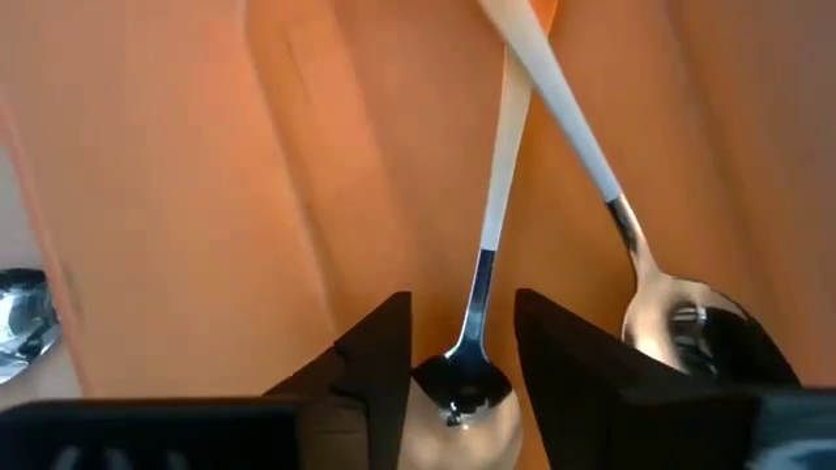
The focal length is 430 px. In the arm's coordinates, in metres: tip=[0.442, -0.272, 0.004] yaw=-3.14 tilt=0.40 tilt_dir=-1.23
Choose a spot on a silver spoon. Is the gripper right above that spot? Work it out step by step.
Silver spoon: at (30, 328)
Going straight down, the gripper lands at: (467, 306)
Error right in the picture ≈ -0.137 m
Error up in the picture ≈ -0.011 m
Picture right, in the arm's axes = (cos(yaw), sin(yaw)) = (cos(-3.14), sin(-3.14)) = (-1.000, -0.002)
Picture up, in the arm's axes = (-sin(yaw), cos(yaw)) = (0.002, -1.000)
Move = error right × picture right + error up × picture up = -0.137 × (-1.000, -0.002) + (-0.011) × (0.002, -1.000) = (0.137, 0.011) m
Goal = tip + move = (0.442, -0.272) + (0.137, 0.011) = (0.579, -0.261) m
Length of the move = √(0.137² + 0.011²) = 0.137 m
Lined up (within 0.02 m)? 0.137 ≥ 0.02, so no
